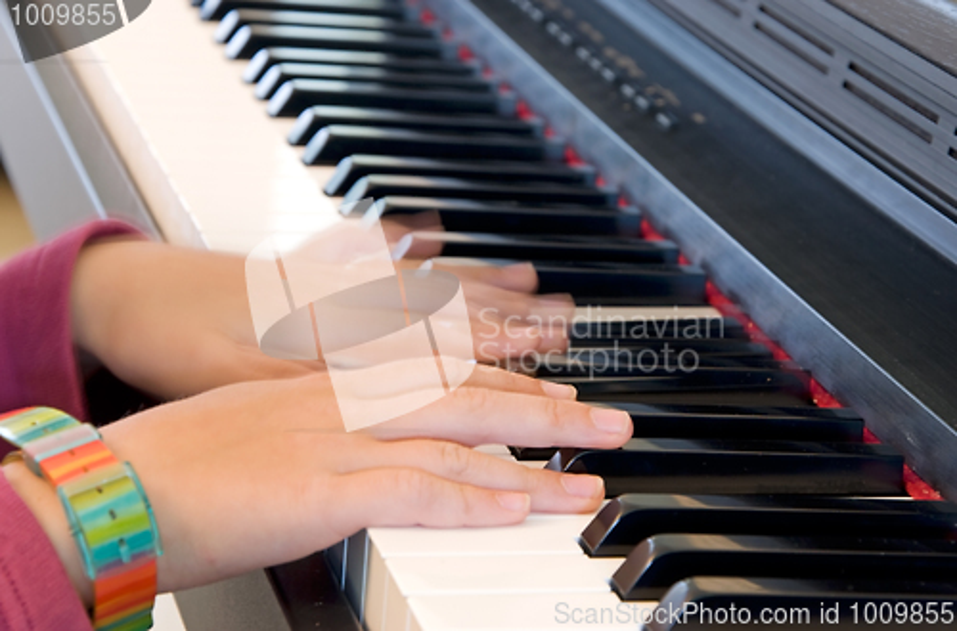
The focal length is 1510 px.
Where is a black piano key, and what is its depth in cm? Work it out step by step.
Position in the image: (735, 469)
Opposite edges: (548, 465), (900, 469)
Apparent size = √((900 − 548)² + (469 − 465)²) = 352 px
True size ≈ 8.9 cm
Distance = focal length × true size ÷ apparent size = 1510 × 8.9 ÷ 352 = 38.2 cm
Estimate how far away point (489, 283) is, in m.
0.45
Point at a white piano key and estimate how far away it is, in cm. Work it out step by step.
Position in the image: (500, 574)
Opposite edges: (391, 574), (619, 566)
Apparent size = √((619 − 391)² + (574 − 566)²) = 228 px
True size ≈ 5.1 cm
Distance = focal length × true size ÷ apparent size = 1510 × 5.1 ÷ 228 = 33.8 cm
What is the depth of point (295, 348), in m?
0.42
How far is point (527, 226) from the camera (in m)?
0.49
